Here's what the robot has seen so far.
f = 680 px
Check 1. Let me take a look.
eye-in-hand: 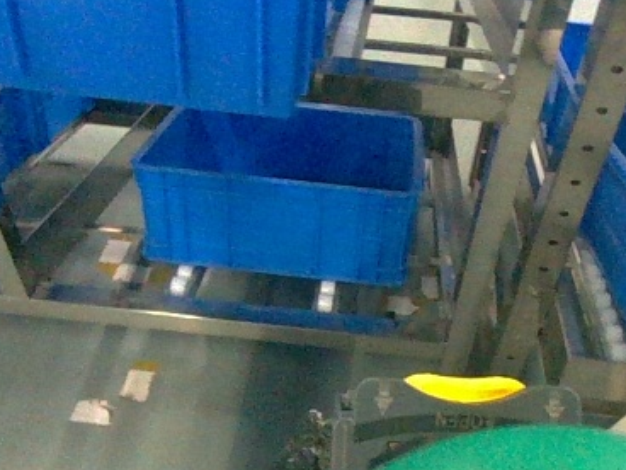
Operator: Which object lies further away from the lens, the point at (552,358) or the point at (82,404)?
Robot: The point at (82,404).
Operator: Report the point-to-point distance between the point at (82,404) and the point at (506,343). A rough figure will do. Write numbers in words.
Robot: Seventy-three centimetres.
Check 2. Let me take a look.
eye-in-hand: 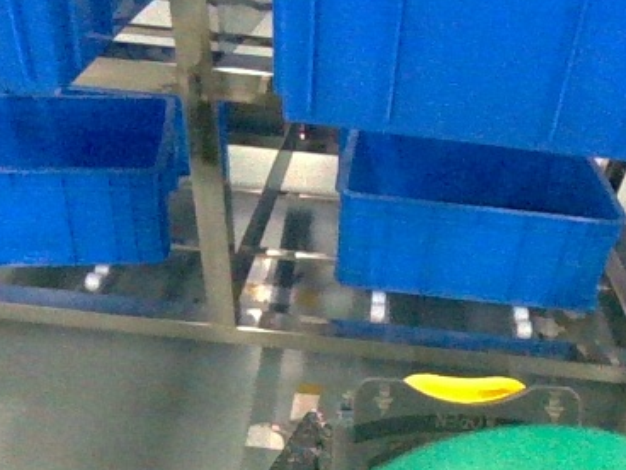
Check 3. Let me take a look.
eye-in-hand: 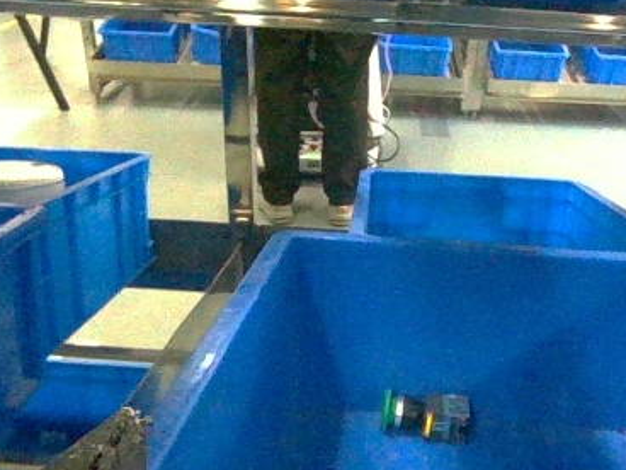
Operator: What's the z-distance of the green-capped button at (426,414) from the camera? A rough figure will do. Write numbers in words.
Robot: Fifty-nine centimetres.
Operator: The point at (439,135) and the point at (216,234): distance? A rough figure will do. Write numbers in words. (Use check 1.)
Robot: Sixty-four centimetres.
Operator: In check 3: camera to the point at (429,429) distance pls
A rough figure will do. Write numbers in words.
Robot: Fifty-seven centimetres.
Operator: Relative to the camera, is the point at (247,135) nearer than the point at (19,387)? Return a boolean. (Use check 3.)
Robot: False
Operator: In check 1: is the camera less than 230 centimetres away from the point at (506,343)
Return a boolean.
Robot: True
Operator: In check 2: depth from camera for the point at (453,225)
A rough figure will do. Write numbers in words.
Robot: Ninety-nine centimetres.
